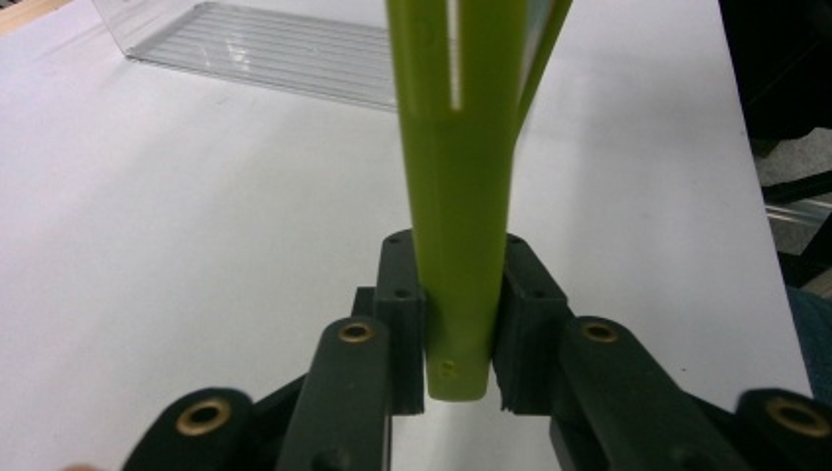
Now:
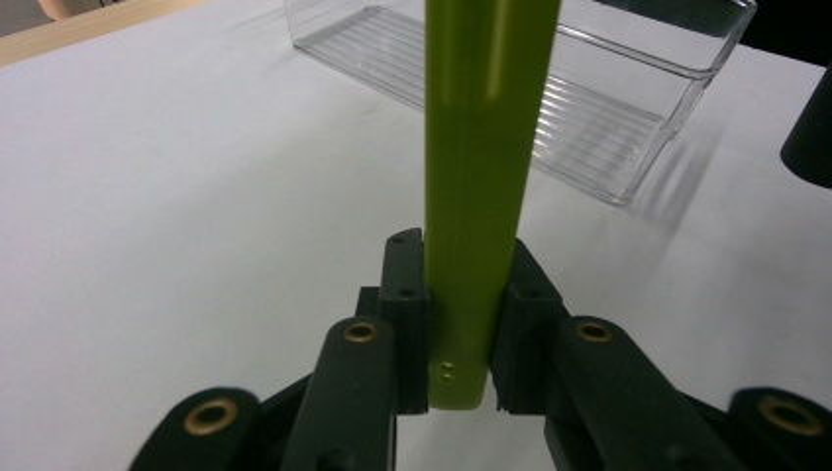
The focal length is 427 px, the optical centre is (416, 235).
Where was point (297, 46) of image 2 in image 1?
[129, 56]
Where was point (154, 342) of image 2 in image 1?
[37, 378]
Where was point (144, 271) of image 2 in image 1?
[6, 314]
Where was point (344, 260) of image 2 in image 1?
[232, 241]
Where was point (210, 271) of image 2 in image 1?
[88, 292]
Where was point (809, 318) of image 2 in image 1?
[648, 175]
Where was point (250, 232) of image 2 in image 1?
[124, 243]
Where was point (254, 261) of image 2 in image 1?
[135, 269]
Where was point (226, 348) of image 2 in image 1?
[126, 357]
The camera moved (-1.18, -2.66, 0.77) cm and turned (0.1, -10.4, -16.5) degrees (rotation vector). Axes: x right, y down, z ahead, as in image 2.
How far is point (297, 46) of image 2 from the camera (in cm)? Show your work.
Match in image 1: (129, 56)
Lens distortion: small
With the camera's turn undone = (129, 56) rotated by (-0.1, 10.4, 16.5) degrees = (284, 15)
Parallax in y = 15 − 46 = -31 px
Pixels from centre = 15 − 235 = -220 px
Depth = (focal length × move down − pixels from centre × move ahead) ÷ parallax = (427 × (-2.66) − (-220) × 0.77) ÷ (-31) = (-1135.82 − (-169.4)) ÷ (-31) = -966.42 ÷ (-31) = 31.2 cm
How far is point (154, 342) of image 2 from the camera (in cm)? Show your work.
Match in image 1: (37, 378)
Lens distortion: small
With the camera's turn undone = (37, 378) rotated by (-0.1, 10.4, 16.5) degrees = (136, 271)
Parallax in y = 271 − 342 = -71 px
Pixels from centre = 271 − 235 = 36 px
Depth = (focal length × move down − pixels from centre × move ahead) ÷ parallax = (427 × (-2.66) − 36 × 0.77) ÷ (-71) = (-1135.82 − 27.72) ÷ (-71) = -1163.54 ÷ (-71) = 16.4 cm
